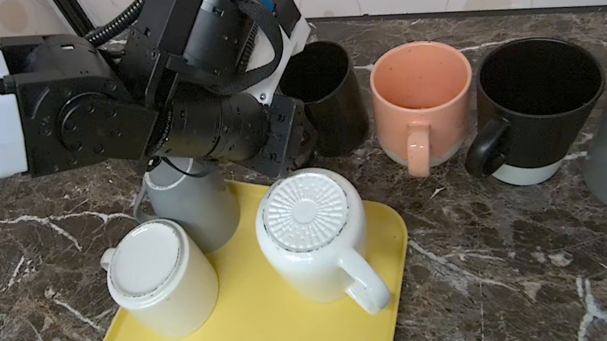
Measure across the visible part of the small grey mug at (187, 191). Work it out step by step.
True size: about 11.1 cm
Edges: (154, 167), (236, 228)
Size in the image = sqrt((236 - 154)^2 + (228 - 167)^2) = 102 px
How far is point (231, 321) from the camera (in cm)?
40.5
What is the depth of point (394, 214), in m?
0.41
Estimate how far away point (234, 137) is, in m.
0.33
